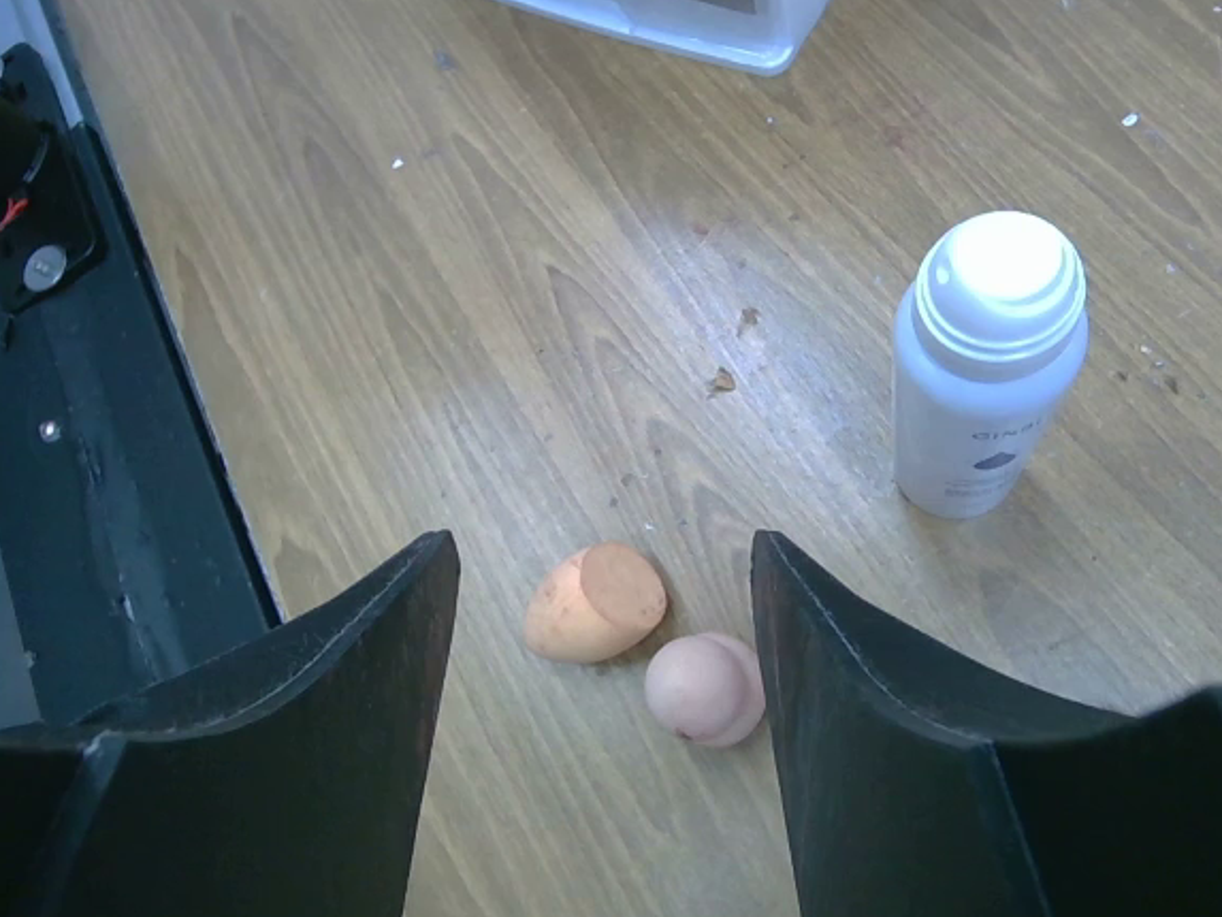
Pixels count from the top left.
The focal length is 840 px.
### Tell me the width of the peach egg-shaped sponge seen at (602,598) in the real world.
I'd estimate 0.05 metres.

### distance from the peach egg-shaped sponge seen at (602,598) to the white bottle seen at (992,320)?
It's about 0.17 metres.

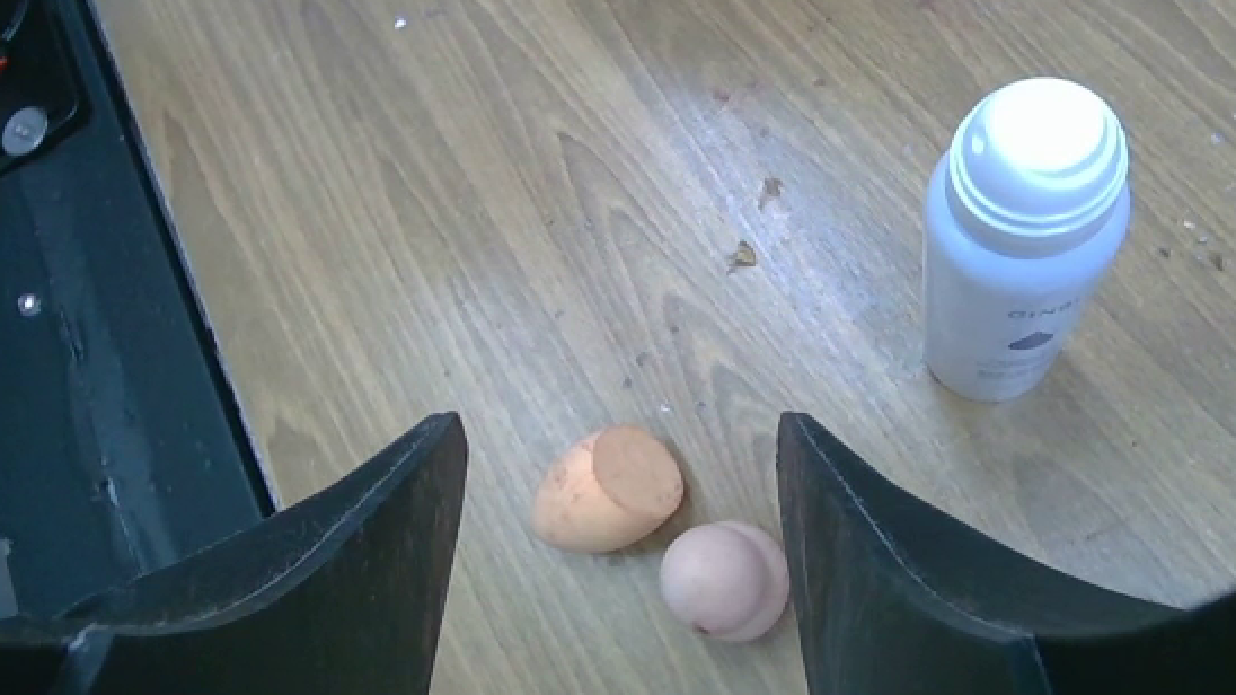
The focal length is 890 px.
### distance from the white bottle seen at (1025,224) to the peach egg-shaped sponge seen at (610,493)?
It's about 0.16 metres.

